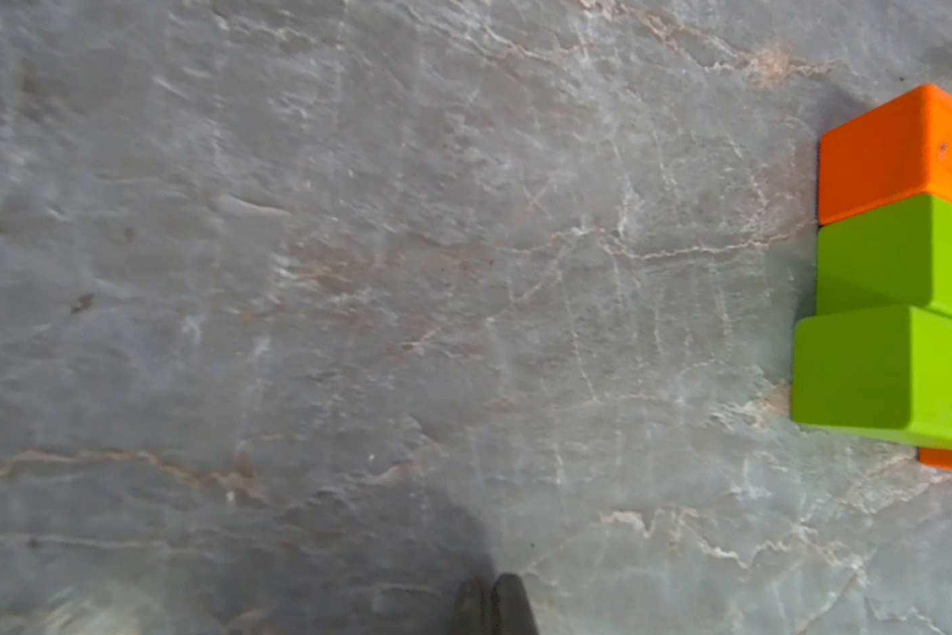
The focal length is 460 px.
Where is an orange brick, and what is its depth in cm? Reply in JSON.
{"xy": [921, 144], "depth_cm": 12.2}
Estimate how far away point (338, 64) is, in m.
0.100
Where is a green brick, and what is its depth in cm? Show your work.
Pixel: (921, 255)
Edge pixels: (933, 312), (951, 203)
Span in the image = √((951 - 933)² + (312 - 203)²) = 110 px
Real span ≈ 3.0 cm
Depth = focal length · real span / span in the image = 460 · 3.0 / 110 = 12.5 cm
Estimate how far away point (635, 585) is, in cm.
11.3
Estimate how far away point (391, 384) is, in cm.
9.8
